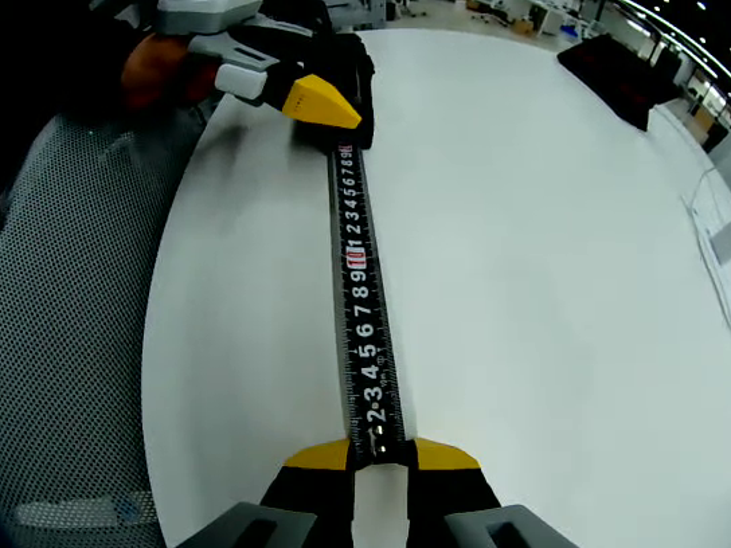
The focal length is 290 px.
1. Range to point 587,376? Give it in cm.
12.1 cm.
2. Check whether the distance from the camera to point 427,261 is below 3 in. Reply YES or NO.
NO.
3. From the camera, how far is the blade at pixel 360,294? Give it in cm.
12.9 cm or so.
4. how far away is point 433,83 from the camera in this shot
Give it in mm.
That's 256 mm.
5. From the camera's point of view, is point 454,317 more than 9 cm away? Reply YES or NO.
YES.
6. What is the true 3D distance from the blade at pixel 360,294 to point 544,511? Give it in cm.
15.9 cm or so.
